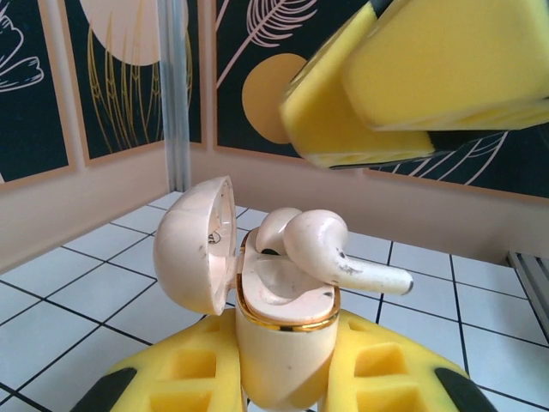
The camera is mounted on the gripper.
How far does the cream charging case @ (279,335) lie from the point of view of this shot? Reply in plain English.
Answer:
From the lens, the cream charging case @ (279,335) is about 62 mm away.
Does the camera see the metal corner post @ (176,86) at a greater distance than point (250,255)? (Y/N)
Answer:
Y
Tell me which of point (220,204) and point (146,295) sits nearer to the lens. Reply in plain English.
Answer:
Between point (220,204) and point (146,295), the one more in the foreground is point (220,204).
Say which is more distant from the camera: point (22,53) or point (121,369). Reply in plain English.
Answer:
Given point (22,53) and point (121,369), the farther one from the lens is point (22,53).
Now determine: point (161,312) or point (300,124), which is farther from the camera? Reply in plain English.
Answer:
When point (161,312) and point (300,124) are compared by camera distance, the farther is point (161,312).
